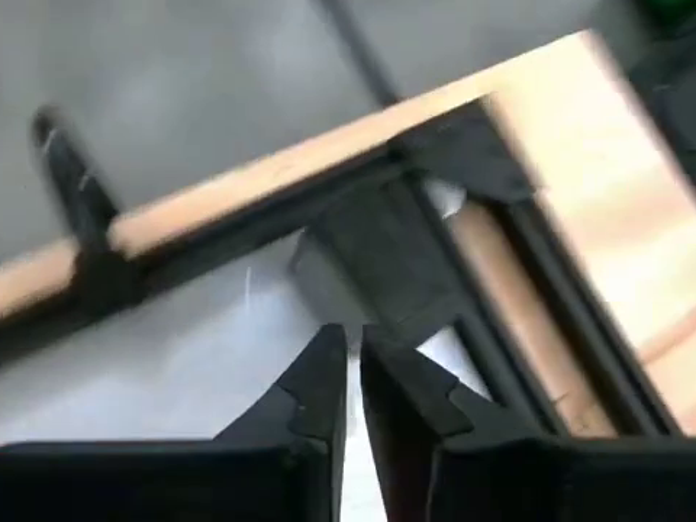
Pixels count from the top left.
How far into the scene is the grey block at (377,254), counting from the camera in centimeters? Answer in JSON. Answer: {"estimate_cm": 24.1}
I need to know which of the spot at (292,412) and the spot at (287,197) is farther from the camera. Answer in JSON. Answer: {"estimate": "spot at (287,197)"}
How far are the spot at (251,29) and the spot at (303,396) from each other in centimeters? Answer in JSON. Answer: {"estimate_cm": 125.3}
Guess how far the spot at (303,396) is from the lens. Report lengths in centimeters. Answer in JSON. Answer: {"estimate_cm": 6.9}
